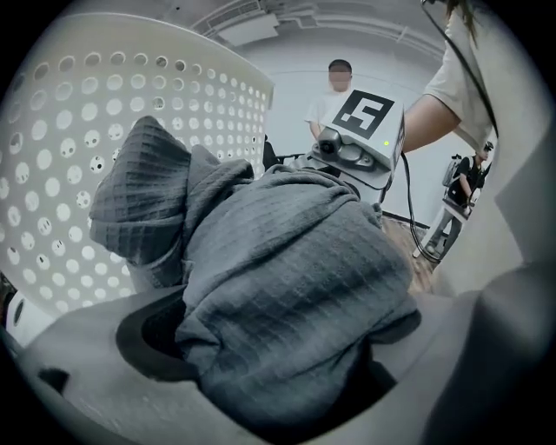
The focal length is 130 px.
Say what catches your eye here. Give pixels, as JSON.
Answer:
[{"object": "basket wall", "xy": [62, 147]}, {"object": "grey cloth", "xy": [286, 260]}]

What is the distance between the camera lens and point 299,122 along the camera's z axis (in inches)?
76.62

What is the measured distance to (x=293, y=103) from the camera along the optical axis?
1.807 metres

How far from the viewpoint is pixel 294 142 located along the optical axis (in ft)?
7.099

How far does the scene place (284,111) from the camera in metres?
1.924

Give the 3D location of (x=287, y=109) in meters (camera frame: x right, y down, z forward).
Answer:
(0.180, -1.994, 1.882)

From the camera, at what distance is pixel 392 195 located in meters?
1.864

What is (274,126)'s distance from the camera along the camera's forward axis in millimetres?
2121

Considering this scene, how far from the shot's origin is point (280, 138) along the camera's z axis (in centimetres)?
220.6

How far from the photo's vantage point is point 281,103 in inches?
73.26
